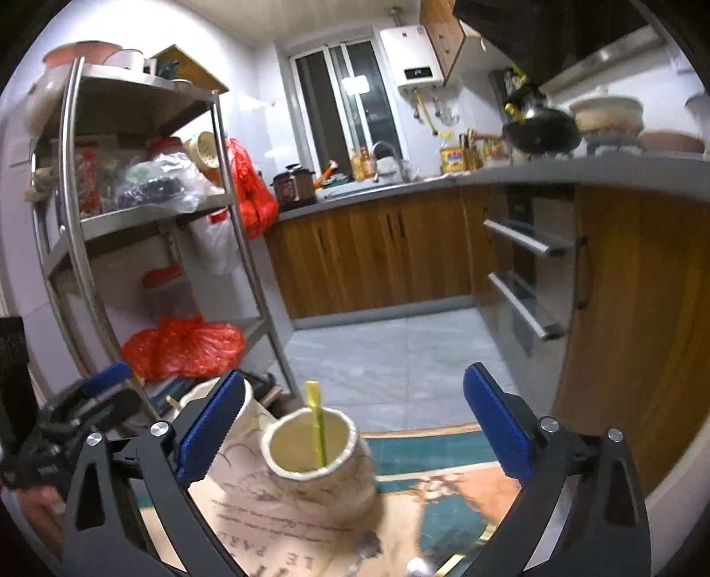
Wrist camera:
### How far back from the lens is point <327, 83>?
1.768 meters

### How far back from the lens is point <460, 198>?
1.359 meters

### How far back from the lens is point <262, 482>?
0.183 meters

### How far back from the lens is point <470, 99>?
1.353 meters

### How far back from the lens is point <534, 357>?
0.686 meters

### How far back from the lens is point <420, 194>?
1.391 meters

